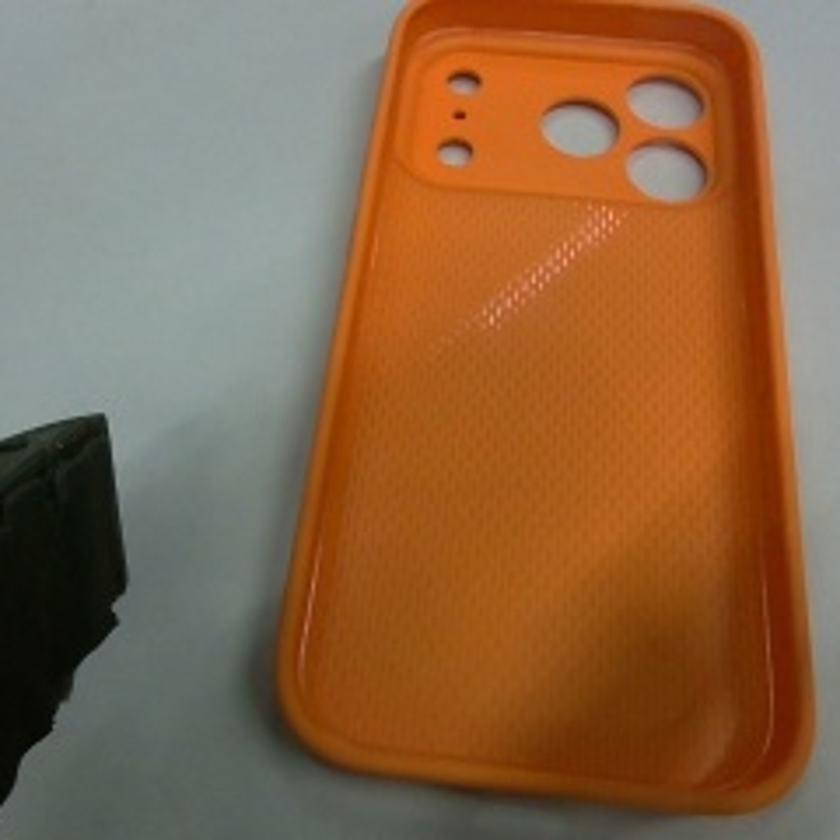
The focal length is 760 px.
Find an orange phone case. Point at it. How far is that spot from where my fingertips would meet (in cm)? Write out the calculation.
Where the fingertips would meet: pixel (488, 471), depth: about 11.4 cm
Orange phone case: pixel (558, 474), depth: about 12.7 cm
Ahead = object depth - fingertip depth = 12.7 - 11.4 = 1.3 cm
Right of the fingertips: about 1.3 cm
Down from the fingertips: about 0.1 cm
Straight-line distance = sqrt(ahead^2 + right^2 + down^2) = sqrt(1.3^2 + 1.3^2 + 0.1^2) = 1.8 cm
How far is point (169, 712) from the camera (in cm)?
11.2
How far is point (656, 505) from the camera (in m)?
0.125
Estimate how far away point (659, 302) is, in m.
0.141
